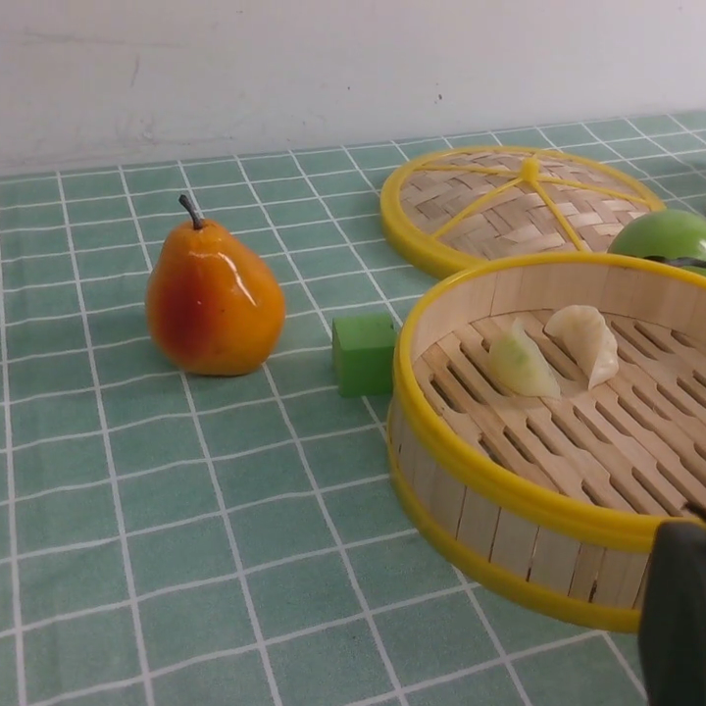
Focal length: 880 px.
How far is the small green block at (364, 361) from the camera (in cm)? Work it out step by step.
Real size ~ 4.6 cm
Edge pixels: (363, 315), (366, 394)
Apparent size = sqrt((366 - 363)**2 + (394 - 315)**2) = 79 px
Distance = focal length * real size / apparent size = 880 * 4.6 / 79 = 51.2 cm
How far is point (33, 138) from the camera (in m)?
0.707
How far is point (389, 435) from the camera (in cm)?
45.3
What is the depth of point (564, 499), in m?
0.356
